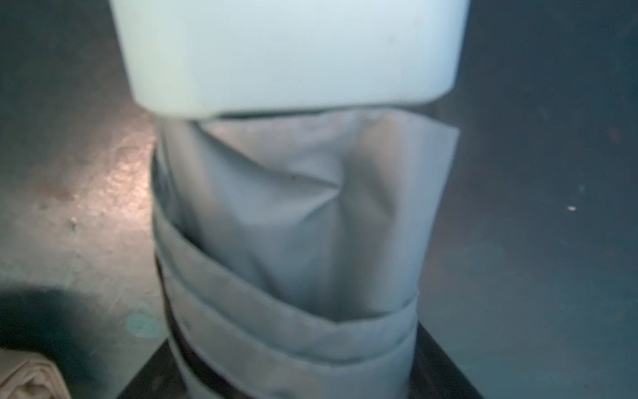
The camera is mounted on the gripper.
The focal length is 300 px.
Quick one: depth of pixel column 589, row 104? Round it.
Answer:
3 inches
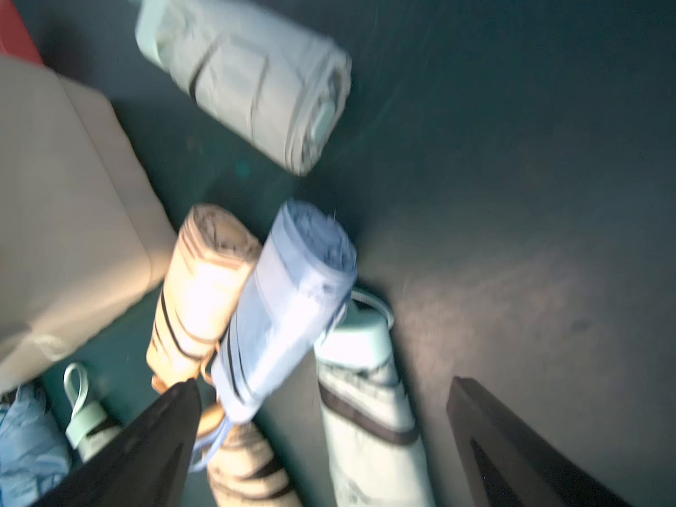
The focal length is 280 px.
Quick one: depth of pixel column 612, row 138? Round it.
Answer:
6 inches
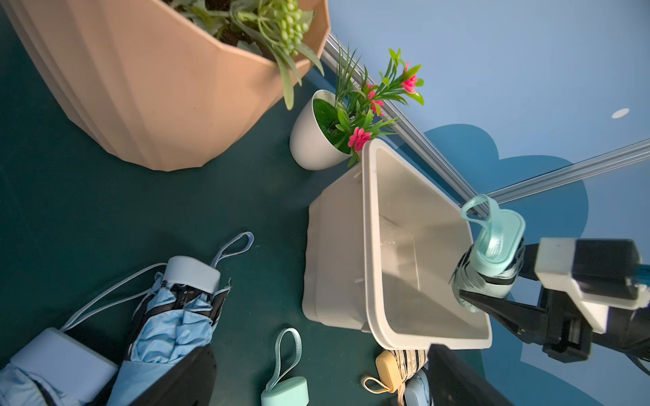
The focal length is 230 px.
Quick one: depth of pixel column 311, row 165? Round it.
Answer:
14 inches
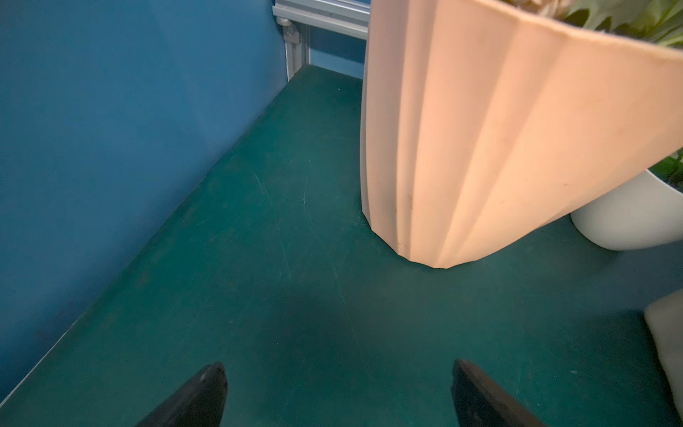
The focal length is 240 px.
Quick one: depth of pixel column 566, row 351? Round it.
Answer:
8 inches
